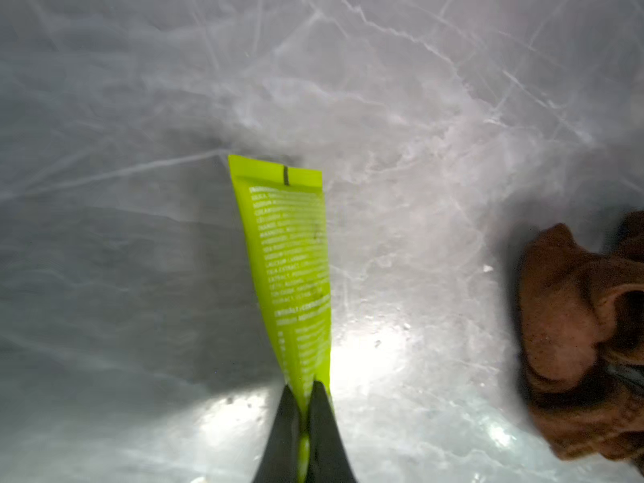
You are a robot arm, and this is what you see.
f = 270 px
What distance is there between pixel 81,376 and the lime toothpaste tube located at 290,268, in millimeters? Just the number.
95
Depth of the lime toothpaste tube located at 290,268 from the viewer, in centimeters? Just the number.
9.0
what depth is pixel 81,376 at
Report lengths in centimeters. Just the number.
10.2
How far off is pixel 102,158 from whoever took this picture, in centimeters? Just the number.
10.3
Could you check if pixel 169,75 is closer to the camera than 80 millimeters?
No.
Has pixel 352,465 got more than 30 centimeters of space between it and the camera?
No.
